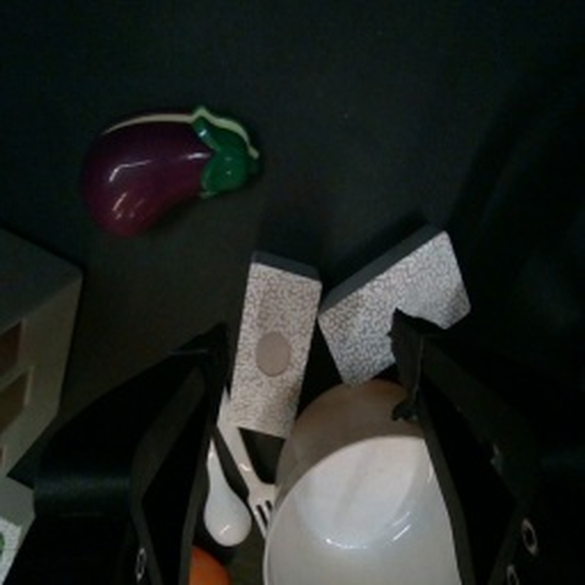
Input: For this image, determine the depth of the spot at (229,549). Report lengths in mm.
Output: 242
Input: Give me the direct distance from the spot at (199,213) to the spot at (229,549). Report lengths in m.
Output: 0.171
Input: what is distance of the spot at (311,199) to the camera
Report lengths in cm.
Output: 18.9
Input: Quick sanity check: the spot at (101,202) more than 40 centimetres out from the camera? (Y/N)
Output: N
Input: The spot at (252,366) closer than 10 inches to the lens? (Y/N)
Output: Y
